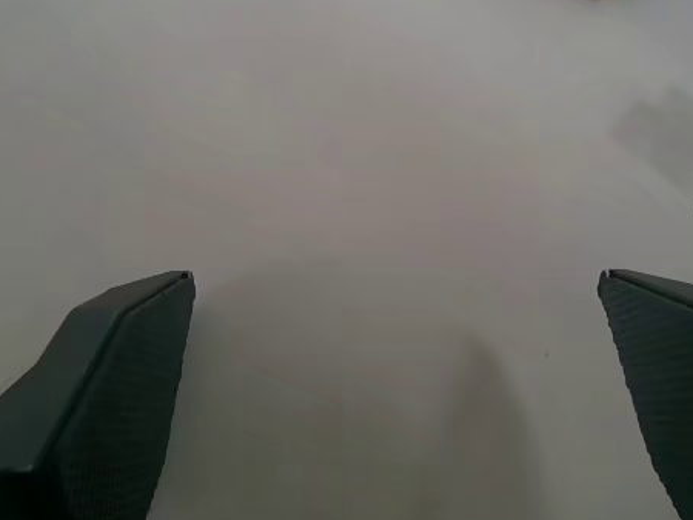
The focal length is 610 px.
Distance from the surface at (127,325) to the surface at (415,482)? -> Around 52 mm.
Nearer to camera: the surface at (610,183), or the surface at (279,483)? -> It's the surface at (279,483).
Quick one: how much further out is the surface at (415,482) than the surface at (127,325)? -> Around 23 mm, I think.
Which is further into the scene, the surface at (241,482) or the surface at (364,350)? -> The surface at (364,350), I'd say.
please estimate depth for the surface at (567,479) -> The depth is 105 mm.
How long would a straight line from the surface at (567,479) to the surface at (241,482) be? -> That's roughly 56 mm.
